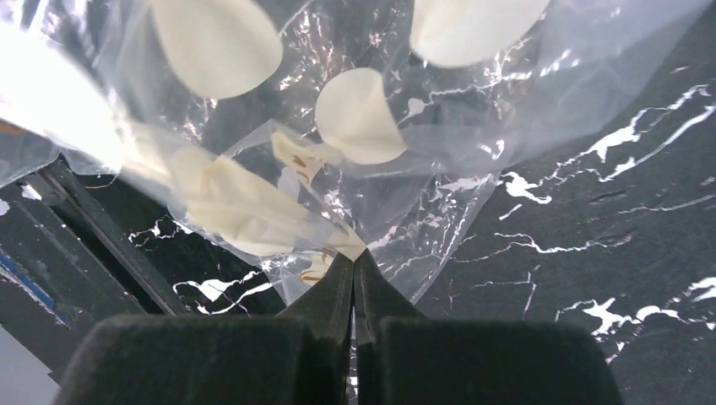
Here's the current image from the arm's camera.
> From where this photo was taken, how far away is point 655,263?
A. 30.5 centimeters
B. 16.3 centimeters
B.
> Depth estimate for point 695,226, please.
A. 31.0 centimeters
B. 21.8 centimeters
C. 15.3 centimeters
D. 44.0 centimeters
C.
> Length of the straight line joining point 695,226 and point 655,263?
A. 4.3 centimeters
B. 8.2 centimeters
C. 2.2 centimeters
C.
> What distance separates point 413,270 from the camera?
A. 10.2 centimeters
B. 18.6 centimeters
B.
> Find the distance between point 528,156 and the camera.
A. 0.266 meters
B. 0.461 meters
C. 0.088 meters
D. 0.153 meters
D.
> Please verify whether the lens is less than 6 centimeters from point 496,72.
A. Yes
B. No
B.
